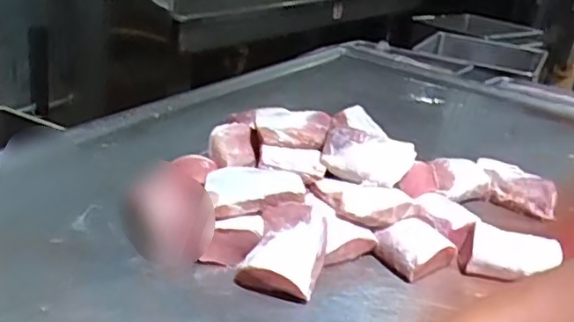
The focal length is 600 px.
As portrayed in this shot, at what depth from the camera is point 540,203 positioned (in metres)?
1.301

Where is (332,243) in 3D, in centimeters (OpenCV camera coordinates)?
(8.4, 15.3, 110.5)

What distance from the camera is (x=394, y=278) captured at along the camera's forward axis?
40.86 inches

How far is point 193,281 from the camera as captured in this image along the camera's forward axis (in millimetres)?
974

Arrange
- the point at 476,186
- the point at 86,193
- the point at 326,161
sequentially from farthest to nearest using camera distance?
the point at 86,193
the point at 476,186
the point at 326,161

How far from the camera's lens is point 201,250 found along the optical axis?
3.340ft

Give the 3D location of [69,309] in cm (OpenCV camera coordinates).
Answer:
(-33.2, 22.6, 90.9)

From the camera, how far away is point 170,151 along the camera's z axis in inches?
64.00

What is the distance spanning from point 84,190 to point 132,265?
53.5cm

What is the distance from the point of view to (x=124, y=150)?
4.896 feet

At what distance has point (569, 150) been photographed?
1.679 meters

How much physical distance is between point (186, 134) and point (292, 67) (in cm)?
87.4

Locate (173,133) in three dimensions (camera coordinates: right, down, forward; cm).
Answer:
(-31.4, -7.7, 165.5)

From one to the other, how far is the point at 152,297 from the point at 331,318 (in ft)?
0.927

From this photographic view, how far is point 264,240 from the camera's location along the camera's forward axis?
1.000m

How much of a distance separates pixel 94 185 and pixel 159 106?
320 millimetres

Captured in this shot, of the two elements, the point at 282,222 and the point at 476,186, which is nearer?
the point at 282,222

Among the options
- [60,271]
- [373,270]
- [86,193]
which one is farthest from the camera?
[86,193]

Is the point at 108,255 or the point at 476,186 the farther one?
the point at 476,186

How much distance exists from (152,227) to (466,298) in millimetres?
574

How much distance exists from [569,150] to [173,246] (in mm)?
1200

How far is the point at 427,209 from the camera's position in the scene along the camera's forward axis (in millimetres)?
1122

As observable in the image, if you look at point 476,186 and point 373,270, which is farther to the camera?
point 476,186
